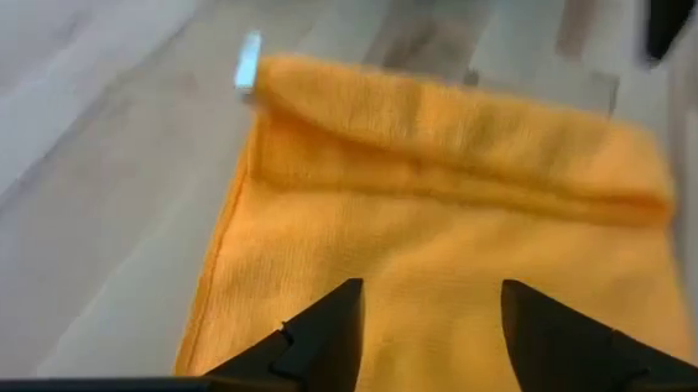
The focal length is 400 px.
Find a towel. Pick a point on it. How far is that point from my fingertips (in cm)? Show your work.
Where the fingertips would meet: at (434, 296), depth ≈ 11.0 cm
Towel: at (427, 187), depth ≈ 16.9 cm
Forward = object depth − fingertip depth = 16.9 − 11.0 = 5.9 cm
Right of the fingertips ≈ 0.3 cm
Down from the fingertips ≈ -3.6 cm
Straight-line distance = √(forward² + right² + down²) = √(5.9² + 0.3² + (-3.6)²) = 6.9 cm
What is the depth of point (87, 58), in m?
0.184
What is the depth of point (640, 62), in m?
0.255
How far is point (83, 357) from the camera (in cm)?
12.9
